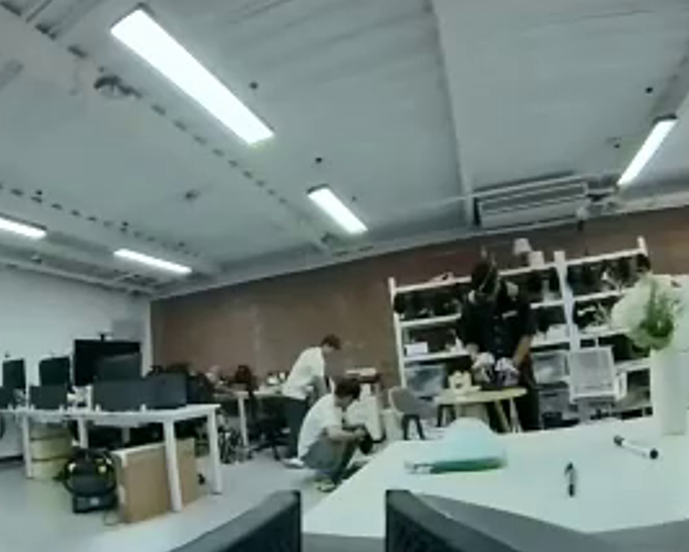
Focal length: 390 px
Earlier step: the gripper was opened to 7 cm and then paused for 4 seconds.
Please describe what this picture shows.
The picture shows an office or workshop with a white table in the foreground, desks with monitors on the left, three people in the background, and shelves filled with items against a brown wall.

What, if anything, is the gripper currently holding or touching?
The gripper does not appear to be holding anything.

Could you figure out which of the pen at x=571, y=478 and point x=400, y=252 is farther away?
Point x=400, y=252

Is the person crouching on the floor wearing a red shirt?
No, the shirt is white.

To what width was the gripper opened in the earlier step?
7 cm

